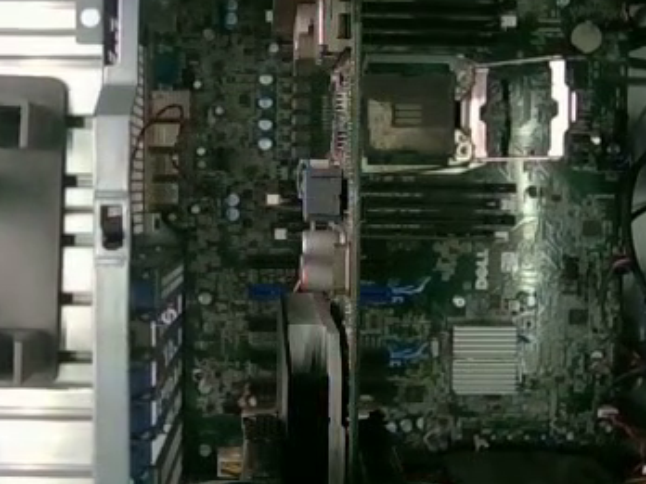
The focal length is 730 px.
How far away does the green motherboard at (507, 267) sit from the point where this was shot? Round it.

19 in

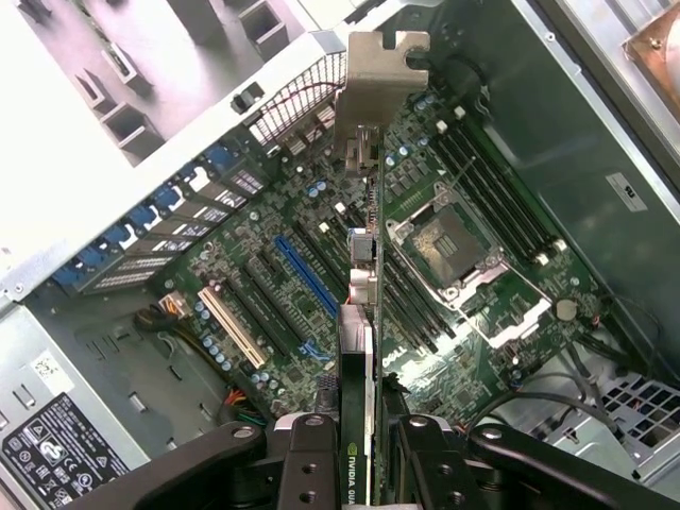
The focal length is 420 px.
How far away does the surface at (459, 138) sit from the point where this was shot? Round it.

15 in

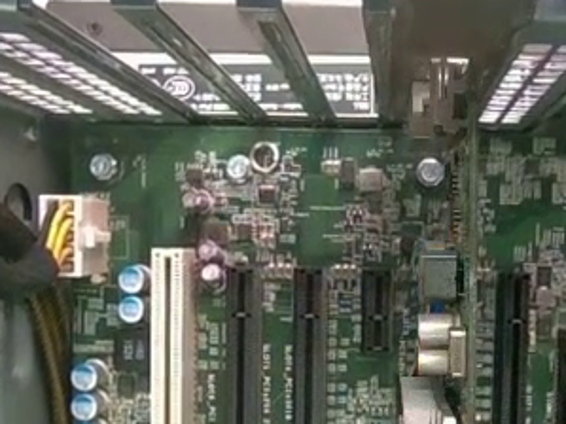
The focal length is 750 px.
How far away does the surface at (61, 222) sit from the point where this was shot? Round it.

8 in

